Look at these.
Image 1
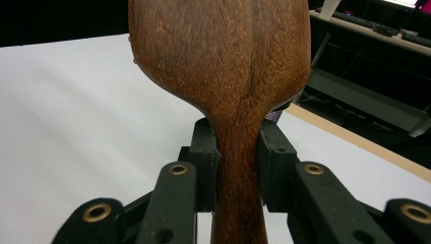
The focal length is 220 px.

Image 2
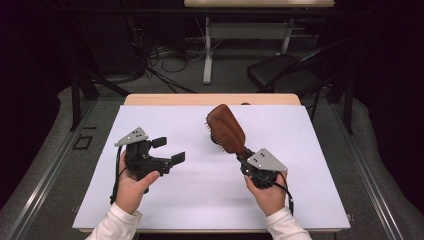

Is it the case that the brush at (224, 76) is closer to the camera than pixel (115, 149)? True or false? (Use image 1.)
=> True.
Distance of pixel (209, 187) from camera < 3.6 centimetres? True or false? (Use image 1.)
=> False.
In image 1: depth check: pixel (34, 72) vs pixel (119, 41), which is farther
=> Pixel (119, 41) is further away.
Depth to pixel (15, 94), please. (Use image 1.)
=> Approximately 31.0 centimetres.
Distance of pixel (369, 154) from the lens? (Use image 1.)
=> Its depth is about 37.8 centimetres.
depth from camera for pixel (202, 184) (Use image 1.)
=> That's 7.2 centimetres.
